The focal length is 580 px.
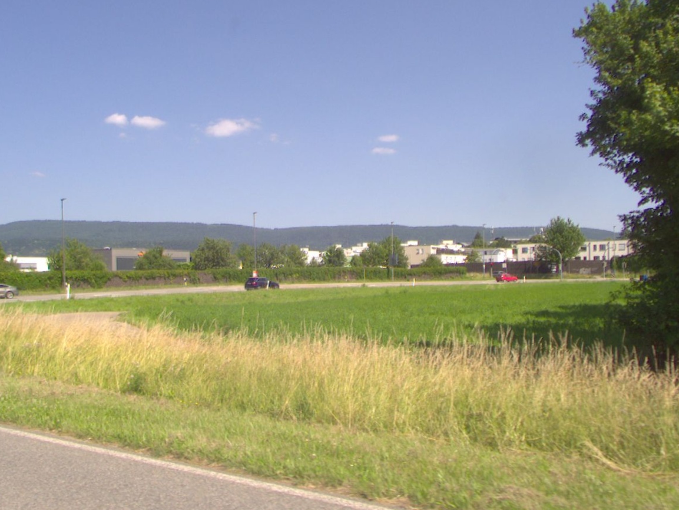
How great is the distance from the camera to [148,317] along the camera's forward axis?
81.4 feet

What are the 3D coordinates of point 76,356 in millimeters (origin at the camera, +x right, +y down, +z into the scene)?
(-4643, 1709, 9739)

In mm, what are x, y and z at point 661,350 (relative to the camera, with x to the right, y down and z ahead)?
(6539, 1905, 12450)

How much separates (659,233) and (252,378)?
8007 mm

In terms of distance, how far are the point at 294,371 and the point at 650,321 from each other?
307 inches

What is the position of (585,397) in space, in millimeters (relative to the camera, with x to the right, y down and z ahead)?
(2780, 1573, 6813)

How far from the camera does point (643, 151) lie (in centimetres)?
1118

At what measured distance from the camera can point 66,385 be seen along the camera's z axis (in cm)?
849

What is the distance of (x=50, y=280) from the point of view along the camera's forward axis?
204ft

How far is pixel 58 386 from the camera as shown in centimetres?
849

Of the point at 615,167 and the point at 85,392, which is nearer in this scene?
the point at 85,392

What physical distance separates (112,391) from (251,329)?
1142cm

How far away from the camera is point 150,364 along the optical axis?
28.6 ft

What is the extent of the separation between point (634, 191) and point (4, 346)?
12497mm

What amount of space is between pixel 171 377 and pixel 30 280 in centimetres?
6089

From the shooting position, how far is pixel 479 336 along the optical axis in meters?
21.5

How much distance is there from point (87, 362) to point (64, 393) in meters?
1.53

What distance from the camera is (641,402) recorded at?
600 centimetres

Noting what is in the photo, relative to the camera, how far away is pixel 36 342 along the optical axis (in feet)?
32.5

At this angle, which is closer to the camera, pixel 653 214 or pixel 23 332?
pixel 653 214

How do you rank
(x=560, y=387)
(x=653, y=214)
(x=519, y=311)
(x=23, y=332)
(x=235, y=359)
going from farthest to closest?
(x=519, y=311) > (x=23, y=332) > (x=653, y=214) > (x=235, y=359) > (x=560, y=387)

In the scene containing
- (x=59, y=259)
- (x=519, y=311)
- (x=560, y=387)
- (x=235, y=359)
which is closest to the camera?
(x=560, y=387)

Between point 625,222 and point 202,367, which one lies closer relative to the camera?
point 202,367
